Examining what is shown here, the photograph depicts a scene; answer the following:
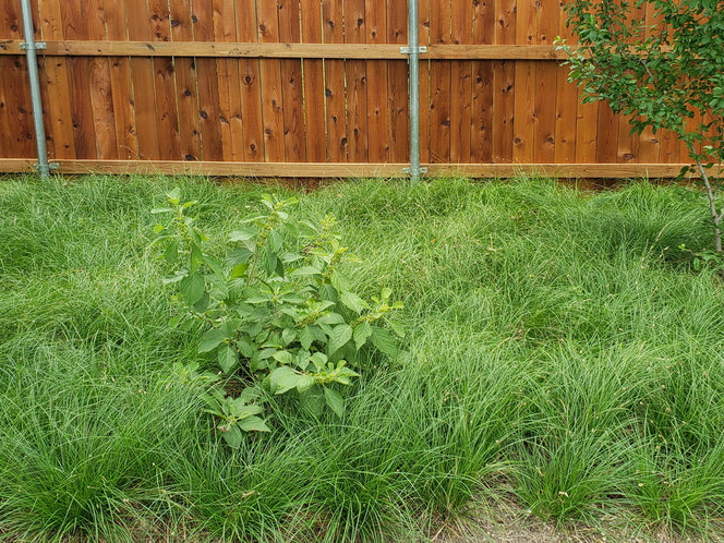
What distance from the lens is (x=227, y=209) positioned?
457 cm

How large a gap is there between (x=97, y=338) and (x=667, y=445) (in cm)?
205

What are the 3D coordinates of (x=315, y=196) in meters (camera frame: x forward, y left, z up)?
(4.95, 0.31, 0.50)

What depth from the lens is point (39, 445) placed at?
6.96ft

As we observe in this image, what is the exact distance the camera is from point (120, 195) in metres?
4.67

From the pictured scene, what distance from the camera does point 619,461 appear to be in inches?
90.6

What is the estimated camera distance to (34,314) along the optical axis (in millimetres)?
2881

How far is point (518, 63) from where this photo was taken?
5.35m

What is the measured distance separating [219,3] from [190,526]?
410 cm

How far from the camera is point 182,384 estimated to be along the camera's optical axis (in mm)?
2387

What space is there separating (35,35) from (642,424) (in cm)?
482

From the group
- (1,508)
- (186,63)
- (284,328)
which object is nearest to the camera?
(1,508)

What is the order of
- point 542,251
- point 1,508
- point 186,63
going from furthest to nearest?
point 186,63 > point 542,251 > point 1,508

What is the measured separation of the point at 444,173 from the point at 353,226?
55.0 inches

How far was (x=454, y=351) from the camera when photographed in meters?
2.63

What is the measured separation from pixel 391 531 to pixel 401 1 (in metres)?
4.09

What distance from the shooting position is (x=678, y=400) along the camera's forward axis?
2.43m

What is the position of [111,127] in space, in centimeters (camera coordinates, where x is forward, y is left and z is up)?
(543, 183, 106)

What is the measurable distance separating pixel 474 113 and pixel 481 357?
3210 millimetres

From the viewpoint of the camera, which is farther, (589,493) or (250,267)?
(250,267)

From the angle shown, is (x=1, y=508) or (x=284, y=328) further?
(x=284, y=328)

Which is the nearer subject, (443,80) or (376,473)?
(376,473)

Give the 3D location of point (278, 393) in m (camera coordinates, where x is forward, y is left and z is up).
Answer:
(2.23, 0.25, -0.36)
